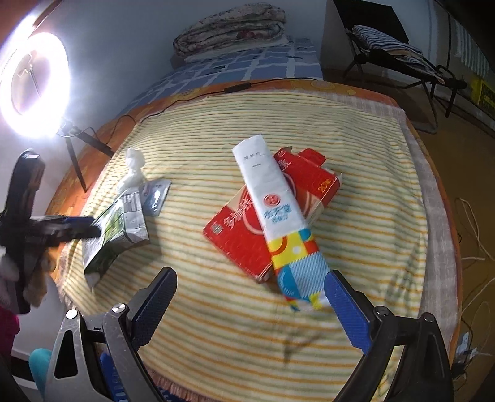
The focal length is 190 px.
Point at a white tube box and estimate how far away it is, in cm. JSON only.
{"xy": [272, 210], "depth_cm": 16.8}
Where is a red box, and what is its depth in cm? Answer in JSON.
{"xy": [244, 232], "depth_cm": 17.8}
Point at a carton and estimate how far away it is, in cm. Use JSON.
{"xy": [117, 234], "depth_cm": 17.8}
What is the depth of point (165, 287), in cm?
9.4
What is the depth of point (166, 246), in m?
0.209
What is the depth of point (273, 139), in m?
0.263
